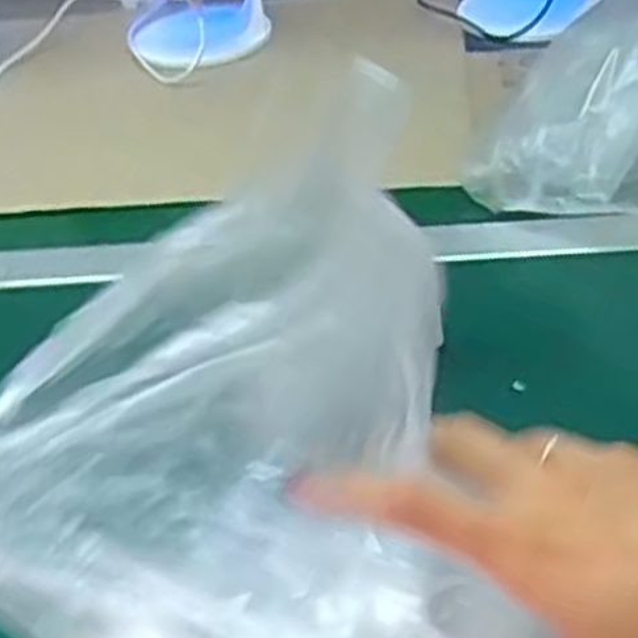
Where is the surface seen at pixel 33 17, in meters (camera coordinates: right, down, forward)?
(-0.453, -0.473, 1.683)

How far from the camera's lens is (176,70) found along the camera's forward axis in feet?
2.92

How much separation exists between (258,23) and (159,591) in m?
0.70

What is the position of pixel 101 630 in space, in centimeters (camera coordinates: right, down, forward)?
(-6.2, 8.8, 28.1)

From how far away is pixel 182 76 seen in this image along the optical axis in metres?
0.88

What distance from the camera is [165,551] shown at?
0.30 meters

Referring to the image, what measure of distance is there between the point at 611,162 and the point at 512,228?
0.07 meters

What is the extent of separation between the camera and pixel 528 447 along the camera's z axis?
1.061ft

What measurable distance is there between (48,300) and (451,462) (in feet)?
1.26

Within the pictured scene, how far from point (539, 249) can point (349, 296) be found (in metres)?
0.30

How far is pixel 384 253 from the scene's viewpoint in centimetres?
34.4

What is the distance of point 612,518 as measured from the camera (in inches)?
11.06

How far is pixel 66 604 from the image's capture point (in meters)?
0.28

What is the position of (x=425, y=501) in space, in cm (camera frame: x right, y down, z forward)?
(3.2, 5.4, 29.8)

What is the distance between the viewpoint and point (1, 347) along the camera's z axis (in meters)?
0.68

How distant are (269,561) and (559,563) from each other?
91 millimetres

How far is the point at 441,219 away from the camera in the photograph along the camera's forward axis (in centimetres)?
67.4

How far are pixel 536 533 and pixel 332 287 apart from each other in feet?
0.36
